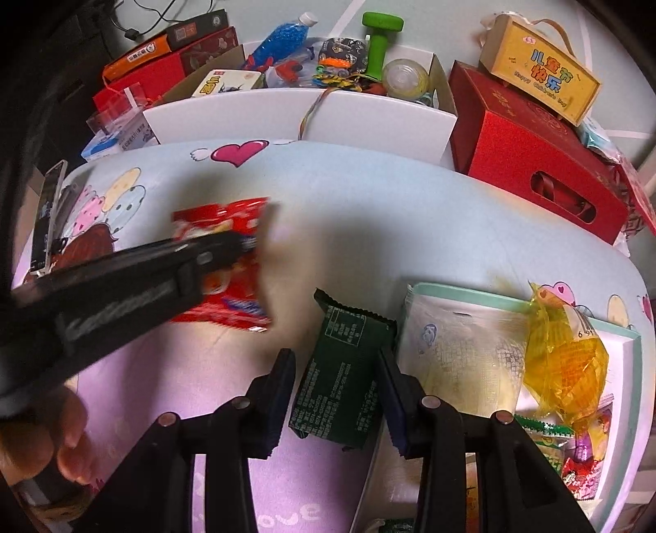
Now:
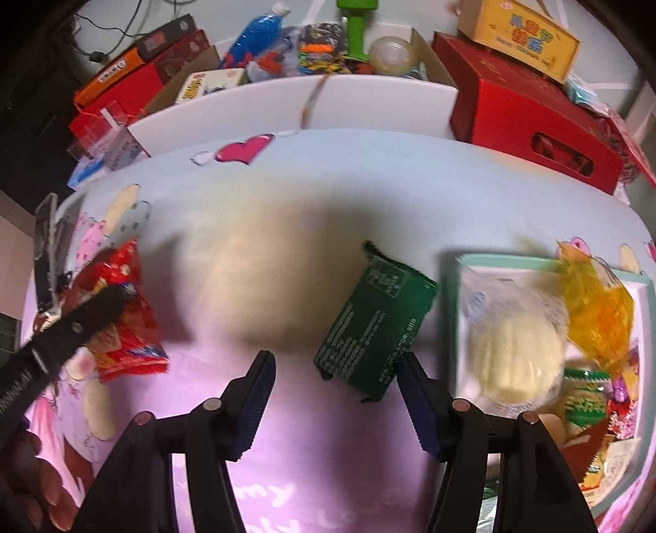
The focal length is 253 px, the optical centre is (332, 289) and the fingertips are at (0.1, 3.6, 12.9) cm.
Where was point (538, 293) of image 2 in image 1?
[496, 334]
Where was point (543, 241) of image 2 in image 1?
[523, 282]
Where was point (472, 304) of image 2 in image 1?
[418, 337]
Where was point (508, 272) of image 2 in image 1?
[467, 308]
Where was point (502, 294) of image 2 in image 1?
[453, 330]
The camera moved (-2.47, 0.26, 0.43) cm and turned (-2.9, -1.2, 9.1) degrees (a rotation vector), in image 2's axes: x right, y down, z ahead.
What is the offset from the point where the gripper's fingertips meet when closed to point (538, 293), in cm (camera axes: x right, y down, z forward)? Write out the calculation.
In image 1: (496, 334)
Lens distortion: too large to triangulate
Estimated depth: about 11.5 cm
Right of the camera: about 12.4 cm
Down from the camera: about 0.3 cm
Offset = (right, down, depth) - fingertips = (12.4, 0.3, 11.5) - (0.1, 3.6, 12.9) = (12.3, -3.3, -1.4) cm
Would the fingertips close on that exact spot? no
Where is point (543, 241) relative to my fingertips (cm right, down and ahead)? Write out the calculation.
In image 1: (523, 282)
Lens distortion: too large to triangulate
Estimated depth: about 15.8 cm
Right of the camera: about 18.2 cm
Down from the camera: about -4.1 cm
Offset = (right, down, depth) - fingertips = (18.2, -4.1, 15.8) - (0.1, 3.6, 12.9) = (18.1, -7.7, 2.9) cm
Would the fingertips close on that exact spot? no
